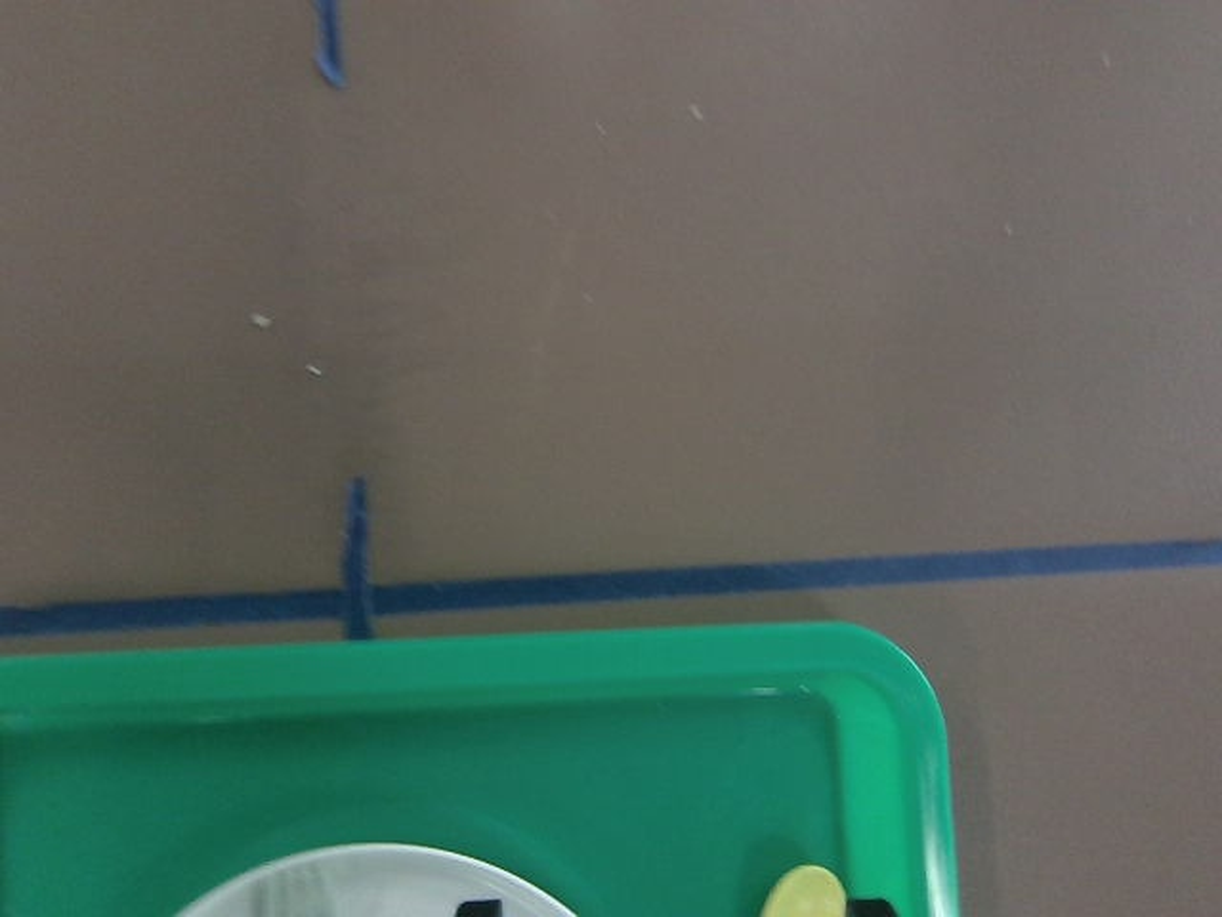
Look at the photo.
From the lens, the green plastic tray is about 277 millimetres away.
